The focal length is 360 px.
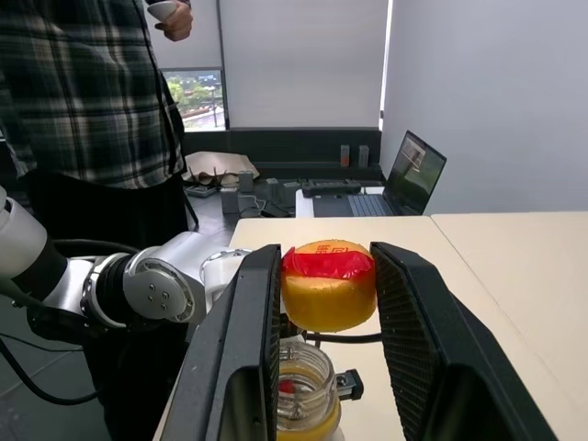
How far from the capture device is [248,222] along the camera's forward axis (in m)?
0.705

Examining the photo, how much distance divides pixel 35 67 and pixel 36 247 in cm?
41.9

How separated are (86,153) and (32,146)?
7.8 cm

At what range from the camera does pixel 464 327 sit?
0.065 m

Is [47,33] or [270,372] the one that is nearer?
[270,372]

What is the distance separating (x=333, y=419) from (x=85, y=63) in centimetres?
62.1

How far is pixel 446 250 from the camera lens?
1.883 feet

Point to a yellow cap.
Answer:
(327, 285)

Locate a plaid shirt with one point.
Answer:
[88,91]

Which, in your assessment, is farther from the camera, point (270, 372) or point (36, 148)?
point (36, 148)

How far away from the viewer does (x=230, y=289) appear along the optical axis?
75mm

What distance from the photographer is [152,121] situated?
707mm

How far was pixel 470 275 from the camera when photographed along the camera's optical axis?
508 mm

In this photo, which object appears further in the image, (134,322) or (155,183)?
(155,183)

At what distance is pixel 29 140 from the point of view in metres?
0.572

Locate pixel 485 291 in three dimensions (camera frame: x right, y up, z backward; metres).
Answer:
(0.264, -0.094, -0.473)

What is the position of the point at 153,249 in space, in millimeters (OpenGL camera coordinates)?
(-101, -22, -274)

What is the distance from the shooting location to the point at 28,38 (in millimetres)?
516

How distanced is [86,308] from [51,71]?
0.450m
